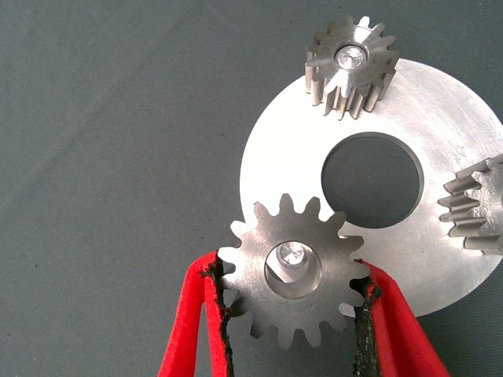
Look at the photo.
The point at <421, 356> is 3.6 inches above the tabletop.
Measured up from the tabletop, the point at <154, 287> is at 0.0 inches.
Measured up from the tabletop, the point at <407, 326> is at 3.4 inches.
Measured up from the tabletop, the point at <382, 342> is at 3.5 inches.
